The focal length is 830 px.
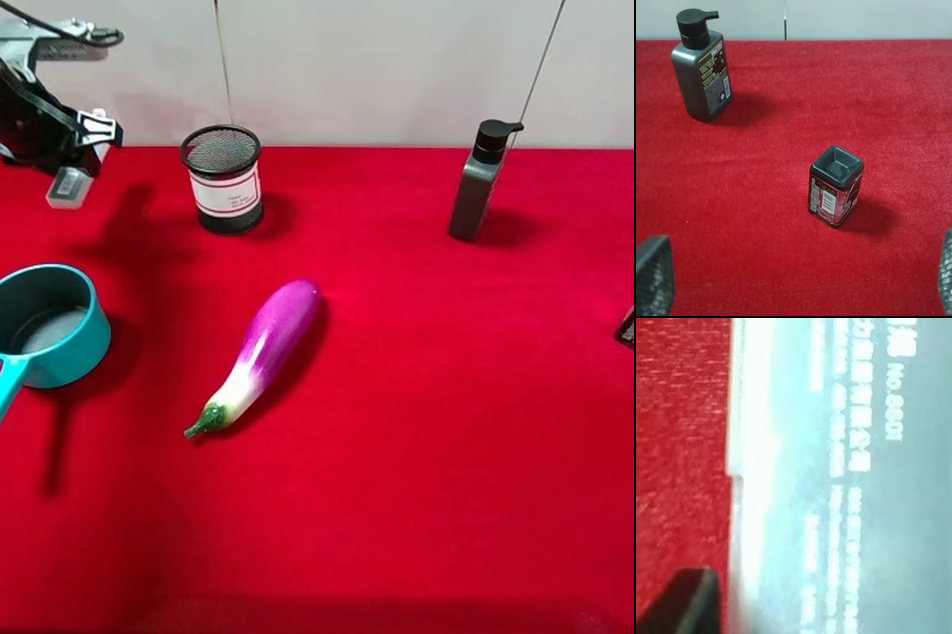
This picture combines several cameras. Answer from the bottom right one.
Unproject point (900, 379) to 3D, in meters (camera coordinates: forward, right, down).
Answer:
(0.119, 0.015, -0.014)

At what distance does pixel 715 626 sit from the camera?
11.5cm

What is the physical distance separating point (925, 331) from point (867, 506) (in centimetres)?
2.7

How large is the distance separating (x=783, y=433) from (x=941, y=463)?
0.023 m

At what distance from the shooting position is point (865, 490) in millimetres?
120

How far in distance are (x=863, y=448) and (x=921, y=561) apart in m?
0.018

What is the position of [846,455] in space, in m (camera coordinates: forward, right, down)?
(0.120, 0.008, -0.003)

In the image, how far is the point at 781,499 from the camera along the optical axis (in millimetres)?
120

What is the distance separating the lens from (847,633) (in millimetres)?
121

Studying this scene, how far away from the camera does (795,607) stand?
0.395 feet

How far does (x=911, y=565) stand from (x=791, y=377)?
32 mm

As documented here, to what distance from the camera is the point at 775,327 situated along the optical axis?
0.120m

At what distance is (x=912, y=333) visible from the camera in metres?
0.119

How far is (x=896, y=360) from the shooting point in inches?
4.69

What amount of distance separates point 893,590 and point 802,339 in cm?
3.8

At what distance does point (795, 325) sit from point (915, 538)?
3.5 centimetres

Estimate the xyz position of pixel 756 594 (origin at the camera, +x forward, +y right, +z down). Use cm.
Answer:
(12.0, -0.5, 1.7)

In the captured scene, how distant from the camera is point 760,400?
12.0 centimetres
